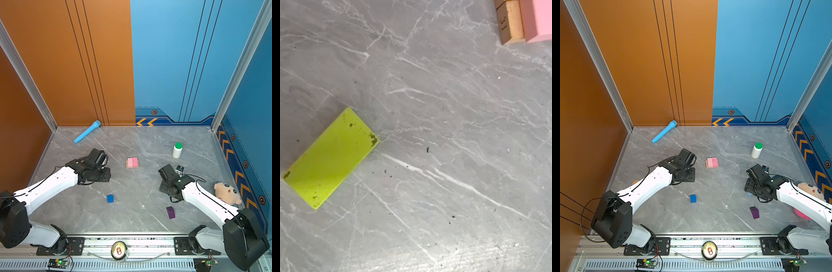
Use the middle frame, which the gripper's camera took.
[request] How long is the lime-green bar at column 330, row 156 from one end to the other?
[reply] 0.060 metres
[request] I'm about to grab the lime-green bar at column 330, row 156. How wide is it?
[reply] 0.030 metres
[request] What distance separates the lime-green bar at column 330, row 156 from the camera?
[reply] 0.169 metres
